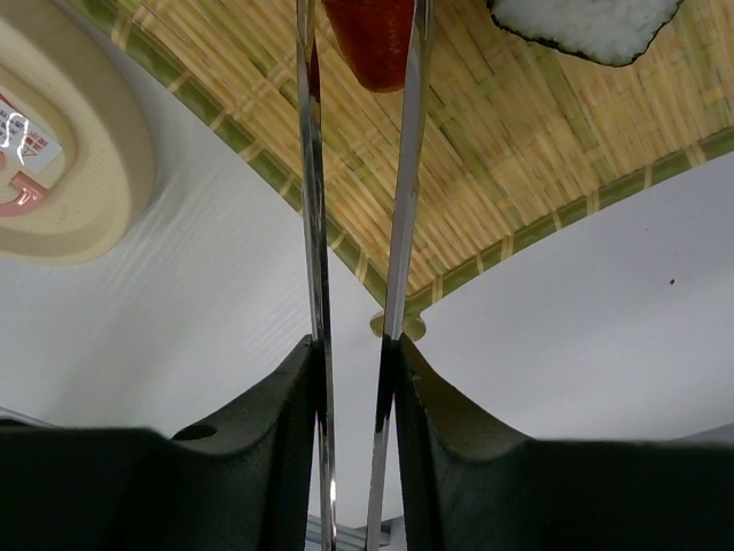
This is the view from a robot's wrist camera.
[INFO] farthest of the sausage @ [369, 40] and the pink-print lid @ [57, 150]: pink-print lid
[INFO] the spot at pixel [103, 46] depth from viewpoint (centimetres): 14.4
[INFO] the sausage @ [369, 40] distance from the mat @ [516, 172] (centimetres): 6.8
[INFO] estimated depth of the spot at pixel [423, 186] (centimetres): 16.5
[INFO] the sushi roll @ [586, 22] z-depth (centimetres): 10.7
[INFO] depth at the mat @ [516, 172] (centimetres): 15.9
